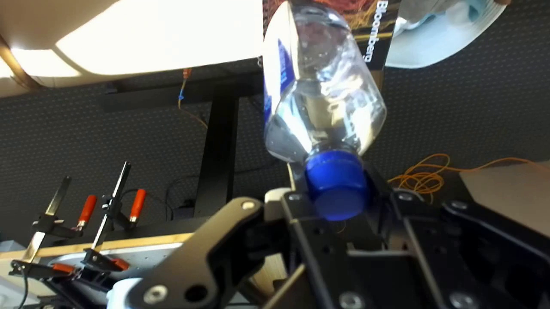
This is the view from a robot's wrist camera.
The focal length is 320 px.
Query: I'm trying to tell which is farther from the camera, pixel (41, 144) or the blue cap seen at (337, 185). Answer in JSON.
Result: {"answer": "pixel (41, 144)"}
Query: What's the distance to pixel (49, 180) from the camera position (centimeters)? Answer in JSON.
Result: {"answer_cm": 158.0}
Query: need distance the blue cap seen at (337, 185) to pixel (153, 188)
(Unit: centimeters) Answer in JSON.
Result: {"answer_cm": 166.3}
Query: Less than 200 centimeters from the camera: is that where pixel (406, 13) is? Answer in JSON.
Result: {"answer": true}
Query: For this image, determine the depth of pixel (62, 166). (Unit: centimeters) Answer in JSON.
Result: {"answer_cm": 151.1}
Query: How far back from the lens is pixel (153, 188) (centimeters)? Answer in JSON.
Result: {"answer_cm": 165.7}
